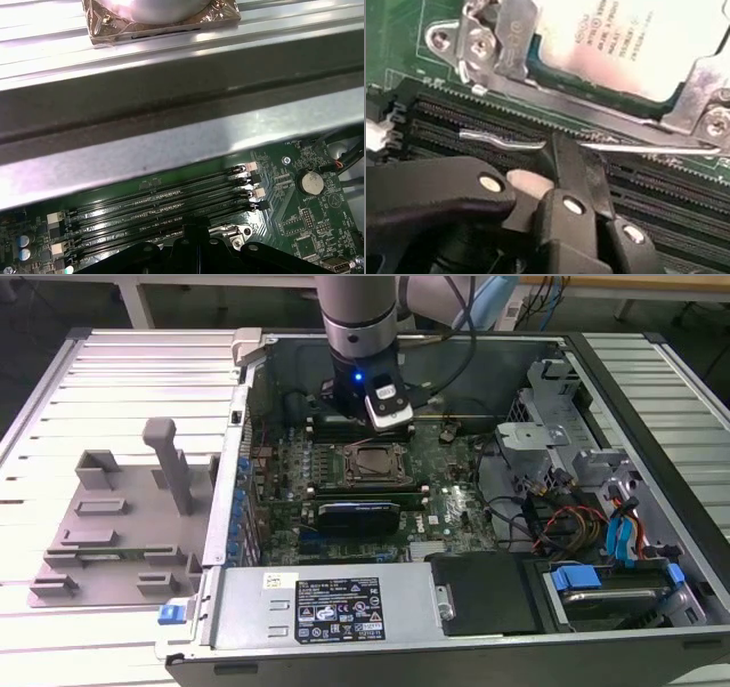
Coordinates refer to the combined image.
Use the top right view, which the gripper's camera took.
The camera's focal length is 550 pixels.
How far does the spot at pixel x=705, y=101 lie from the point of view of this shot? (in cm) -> Its depth is about 15.4 cm.
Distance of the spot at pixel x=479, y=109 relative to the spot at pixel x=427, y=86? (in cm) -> I get 1.8 cm.
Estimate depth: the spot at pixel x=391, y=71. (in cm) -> 17.4 cm.
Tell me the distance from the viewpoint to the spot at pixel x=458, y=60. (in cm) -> Roughly 16.3 cm from the viewpoint.
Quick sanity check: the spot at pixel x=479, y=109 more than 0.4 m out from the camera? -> No
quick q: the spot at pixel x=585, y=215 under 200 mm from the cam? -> Yes
